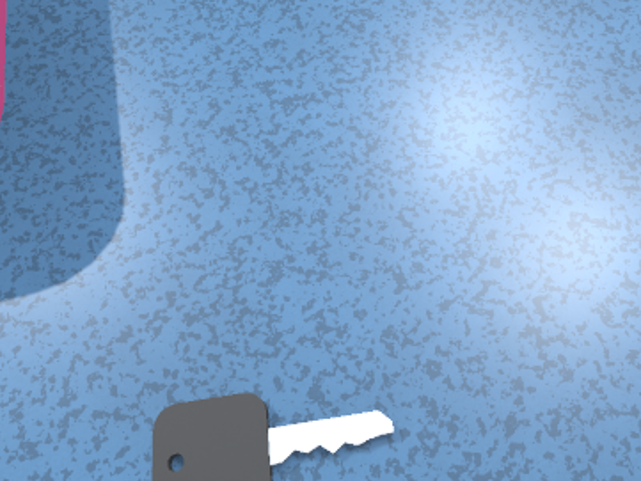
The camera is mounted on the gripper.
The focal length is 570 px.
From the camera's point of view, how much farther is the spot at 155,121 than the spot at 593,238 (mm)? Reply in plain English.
The spot at 155,121 is 34 mm farther back.

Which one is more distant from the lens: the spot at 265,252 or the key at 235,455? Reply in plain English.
The spot at 265,252 is the more distant one.

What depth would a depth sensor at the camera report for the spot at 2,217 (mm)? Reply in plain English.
182 mm from the camera.

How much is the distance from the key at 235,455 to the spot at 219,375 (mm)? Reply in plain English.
Somewhere around 21 mm.

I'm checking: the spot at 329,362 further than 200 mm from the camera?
No

